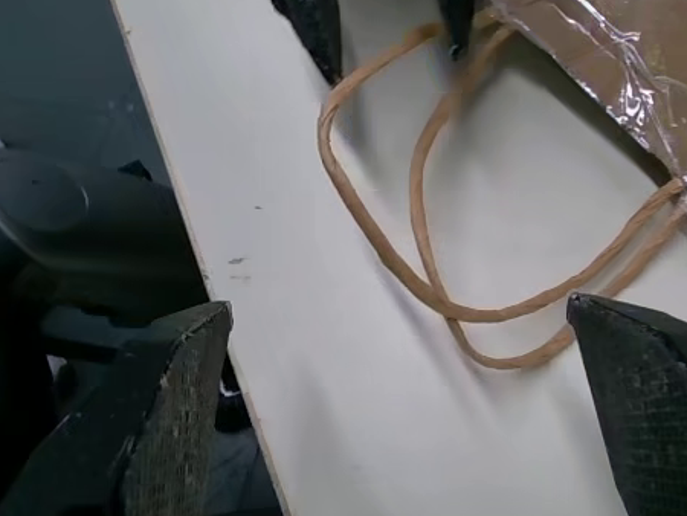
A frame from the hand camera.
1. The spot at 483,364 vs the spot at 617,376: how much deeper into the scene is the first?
About 6.7 cm.
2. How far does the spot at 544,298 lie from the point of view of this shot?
The camera is 16.0 cm from the spot at 544,298.
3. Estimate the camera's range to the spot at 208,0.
It's roughly 23.2 cm from the lens.
